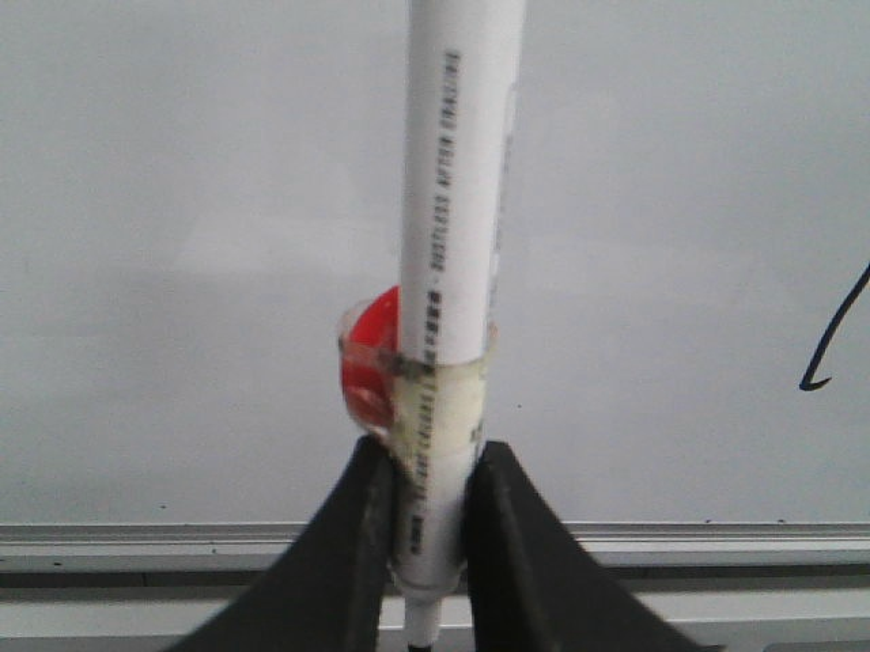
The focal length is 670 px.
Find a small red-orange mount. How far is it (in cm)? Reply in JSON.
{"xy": [367, 379], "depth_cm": 10.6}
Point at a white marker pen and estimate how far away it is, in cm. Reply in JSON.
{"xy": [464, 48], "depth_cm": 8.0}
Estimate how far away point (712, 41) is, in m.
0.16
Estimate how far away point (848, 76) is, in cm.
16.5
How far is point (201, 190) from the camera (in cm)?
16.4
